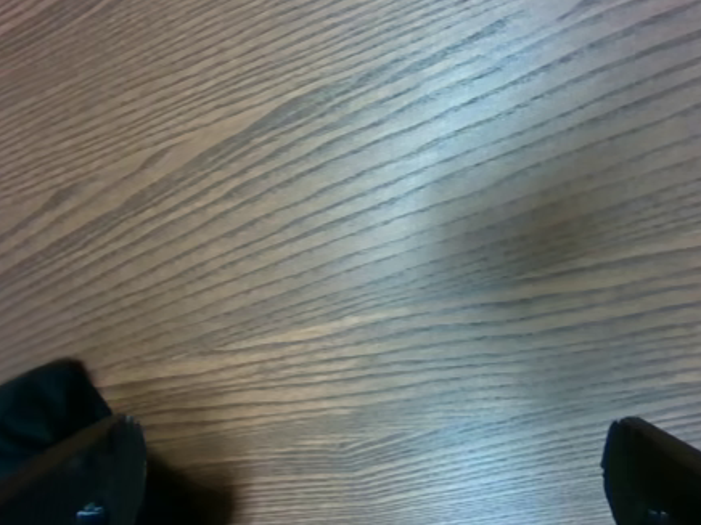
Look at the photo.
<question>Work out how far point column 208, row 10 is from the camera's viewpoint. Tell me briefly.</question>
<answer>Estimated at 0.269 metres.</answer>
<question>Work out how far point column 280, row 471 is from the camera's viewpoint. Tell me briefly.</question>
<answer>Estimated at 0.324 metres.</answer>
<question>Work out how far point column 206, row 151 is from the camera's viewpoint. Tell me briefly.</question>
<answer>Estimated at 0.288 metres.</answer>
